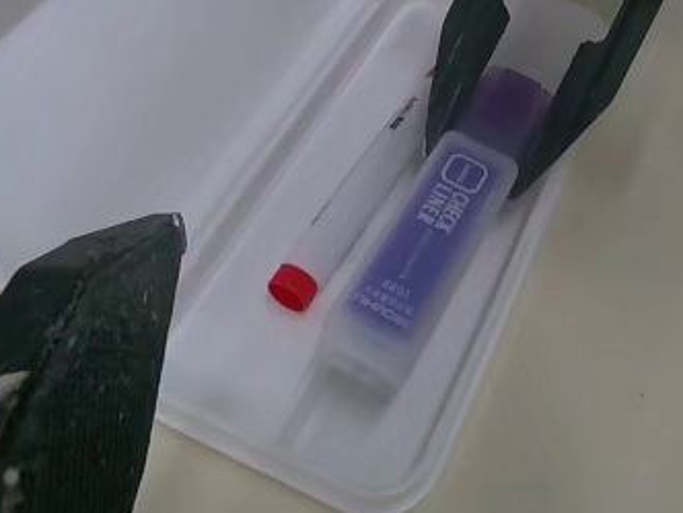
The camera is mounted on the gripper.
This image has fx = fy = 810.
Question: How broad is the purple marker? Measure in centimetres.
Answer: 2.3

